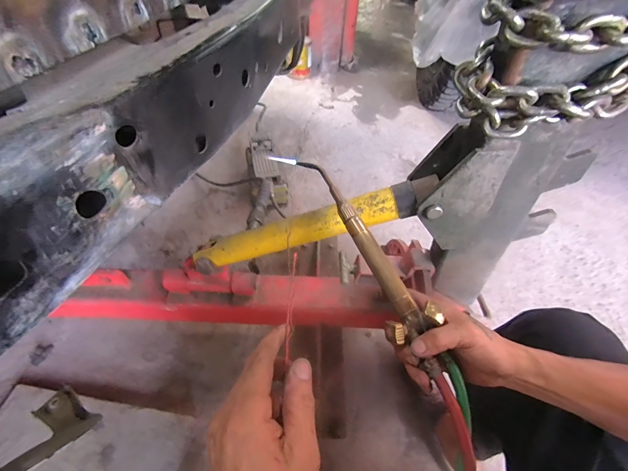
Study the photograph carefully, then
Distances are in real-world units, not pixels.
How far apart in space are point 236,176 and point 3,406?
3.224 ft

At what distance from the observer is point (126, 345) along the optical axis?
79.6cm

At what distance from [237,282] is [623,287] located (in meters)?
1.266

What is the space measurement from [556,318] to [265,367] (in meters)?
0.411

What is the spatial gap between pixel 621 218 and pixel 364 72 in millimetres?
1578

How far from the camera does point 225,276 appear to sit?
0.649 meters

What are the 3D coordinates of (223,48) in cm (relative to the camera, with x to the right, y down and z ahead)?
(-9.5, -19.8, 30.7)

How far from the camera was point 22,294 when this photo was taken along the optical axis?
0.671ft

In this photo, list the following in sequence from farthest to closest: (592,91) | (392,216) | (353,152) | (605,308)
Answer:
(353,152)
(605,308)
(392,216)
(592,91)

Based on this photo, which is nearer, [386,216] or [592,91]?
[592,91]

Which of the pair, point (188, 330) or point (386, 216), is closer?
point (386, 216)

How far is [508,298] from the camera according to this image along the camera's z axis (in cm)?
93.2

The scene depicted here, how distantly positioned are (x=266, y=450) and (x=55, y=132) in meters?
0.249

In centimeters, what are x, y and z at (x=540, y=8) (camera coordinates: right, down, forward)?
(20.8, -20.9, 26.8)

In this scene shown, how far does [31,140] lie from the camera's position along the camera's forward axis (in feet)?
0.624

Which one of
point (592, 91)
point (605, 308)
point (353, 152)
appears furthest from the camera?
point (353, 152)

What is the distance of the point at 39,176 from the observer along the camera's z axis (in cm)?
19.7

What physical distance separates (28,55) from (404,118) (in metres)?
1.657

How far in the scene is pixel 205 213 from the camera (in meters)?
1.098

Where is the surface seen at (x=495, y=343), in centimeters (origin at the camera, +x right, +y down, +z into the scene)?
(19.2, 11.4, 30.9)

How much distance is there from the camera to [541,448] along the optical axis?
1.219 ft

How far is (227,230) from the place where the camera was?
107.1 centimetres

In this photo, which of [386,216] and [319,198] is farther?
[319,198]
